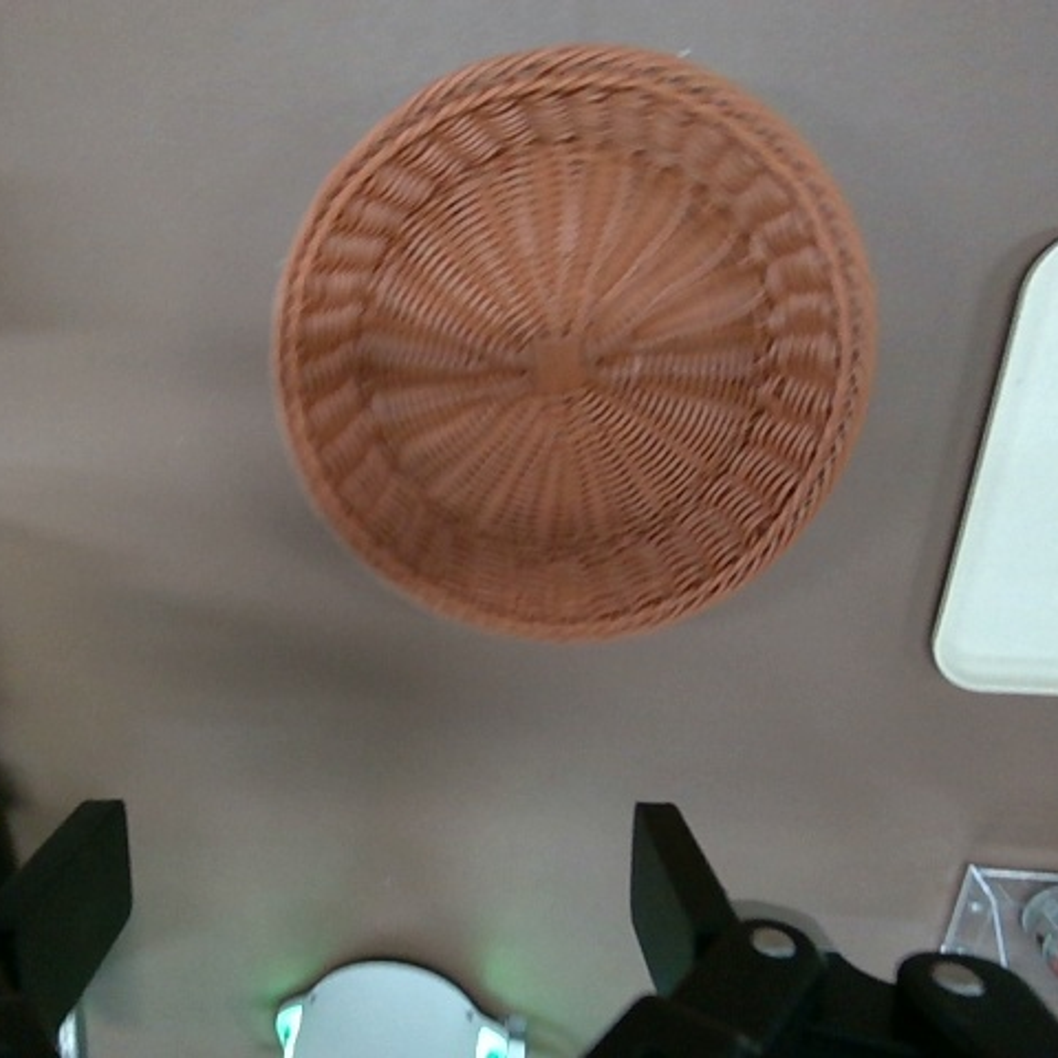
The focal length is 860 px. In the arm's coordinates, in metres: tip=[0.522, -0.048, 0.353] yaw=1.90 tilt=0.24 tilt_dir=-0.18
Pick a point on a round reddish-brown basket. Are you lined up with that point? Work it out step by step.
Round reddish-brown basket: at (574, 329)
Where the gripper would land: (495, 413)
Gap right in the picture ~ 0.042 m
Gap up in the picture ~ 0.046 m
Picture right, in the arm's axes = (cos(yaw), sin(yaw)) = (cos(1.90), sin(1.90)) = (-0.323, 0.946)
Picture up, in the arm's axes = (-sin(yaw), cos(yaw)) = (-0.946, -0.323)
Move = gap right * picture right + gap up * picture up = 0.042 * (-0.323, 0.946) + 0.046 * (-0.946, -0.323) = (-0.057, 0.025) m
New position = tip + move = (0.522, -0.048) + (-0.057, 0.025) = (0.465, -0.023) m
Distance to move = sqrt((-0.057)**2 + 0.025**2) = 0.062 m
Lined up (within 0.02 m)? 0.062 >= 0.02, so no
